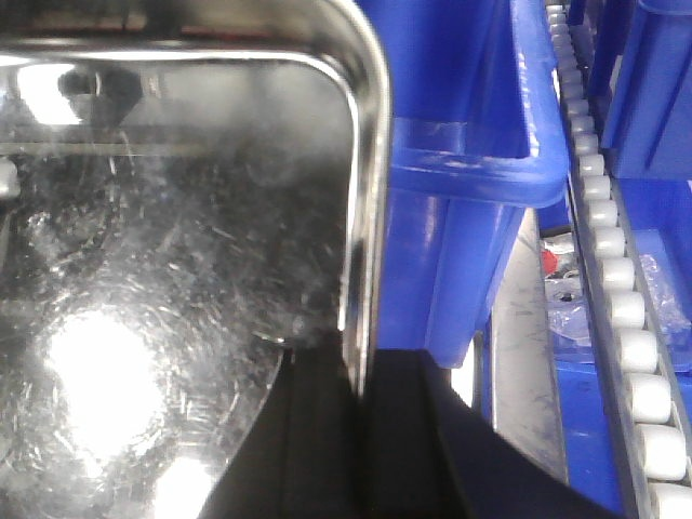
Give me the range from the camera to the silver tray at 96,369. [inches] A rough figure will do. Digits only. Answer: 6
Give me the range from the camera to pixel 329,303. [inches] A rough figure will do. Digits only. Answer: 6
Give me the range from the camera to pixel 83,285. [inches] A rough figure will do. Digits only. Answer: 6
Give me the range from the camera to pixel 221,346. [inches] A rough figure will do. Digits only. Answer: 6
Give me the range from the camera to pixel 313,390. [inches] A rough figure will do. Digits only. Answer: 4
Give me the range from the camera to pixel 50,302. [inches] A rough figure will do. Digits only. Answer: 6
